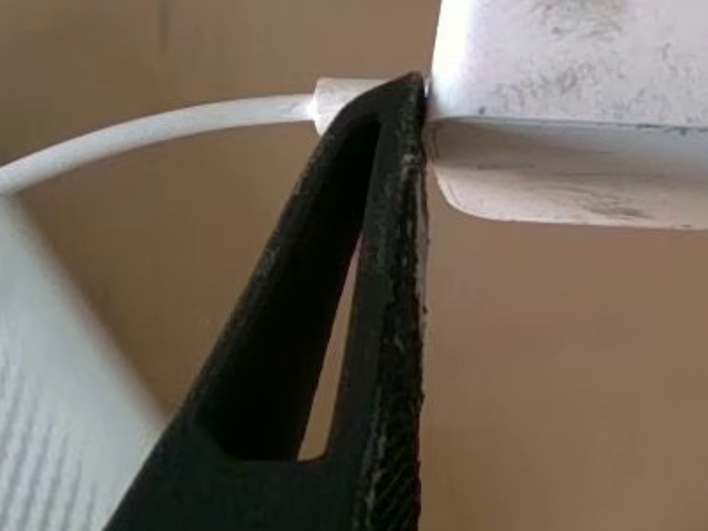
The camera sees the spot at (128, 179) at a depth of 382 millimeters.
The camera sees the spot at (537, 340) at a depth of 347 millimeters.
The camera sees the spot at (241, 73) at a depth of 394 millimeters.
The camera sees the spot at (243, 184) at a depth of 378 millimeters.
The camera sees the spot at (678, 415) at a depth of 333 millimeters.
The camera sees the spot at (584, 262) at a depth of 355 millimeters.
